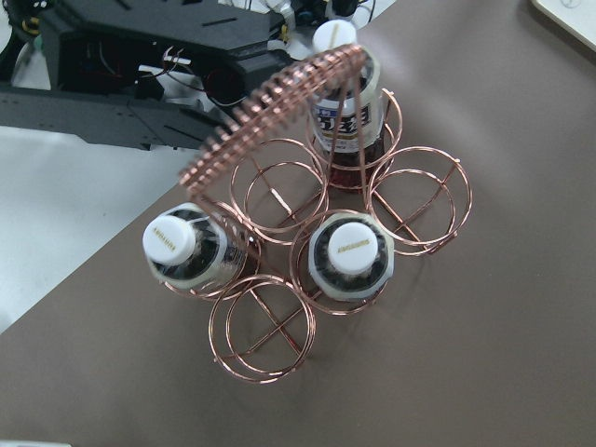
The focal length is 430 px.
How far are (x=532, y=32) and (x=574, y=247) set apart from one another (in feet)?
0.849

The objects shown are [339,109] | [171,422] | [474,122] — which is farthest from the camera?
[474,122]

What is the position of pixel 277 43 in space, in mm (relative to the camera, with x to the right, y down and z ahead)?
(-31, -262, 622)

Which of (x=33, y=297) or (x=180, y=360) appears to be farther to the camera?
(x=33, y=297)

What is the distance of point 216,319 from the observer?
482 millimetres

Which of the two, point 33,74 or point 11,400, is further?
point 33,74

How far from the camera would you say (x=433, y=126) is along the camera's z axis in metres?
0.500

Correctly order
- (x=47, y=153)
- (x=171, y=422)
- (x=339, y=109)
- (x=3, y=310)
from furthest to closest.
(x=47, y=153), (x=3, y=310), (x=171, y=422), (x=339, y=109)

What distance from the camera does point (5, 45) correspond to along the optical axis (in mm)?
695

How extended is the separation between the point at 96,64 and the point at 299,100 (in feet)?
1.594

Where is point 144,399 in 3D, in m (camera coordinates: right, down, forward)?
(-0.167, 0.188, 0.471)

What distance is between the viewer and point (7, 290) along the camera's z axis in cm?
61.1

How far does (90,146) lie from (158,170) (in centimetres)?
11.6

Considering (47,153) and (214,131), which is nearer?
(214,131)

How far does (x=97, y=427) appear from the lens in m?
0.470

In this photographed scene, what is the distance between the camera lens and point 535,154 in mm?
483

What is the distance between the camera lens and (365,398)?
0.450 meters

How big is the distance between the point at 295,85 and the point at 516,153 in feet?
1.314

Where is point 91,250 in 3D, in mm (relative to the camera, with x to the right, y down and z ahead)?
(-292, 35, 613)

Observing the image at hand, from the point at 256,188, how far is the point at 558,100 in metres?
0.360

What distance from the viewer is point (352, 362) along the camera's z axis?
458 mm

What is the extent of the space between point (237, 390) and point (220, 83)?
0.378 meters

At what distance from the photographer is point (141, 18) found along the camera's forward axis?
19.27 inches
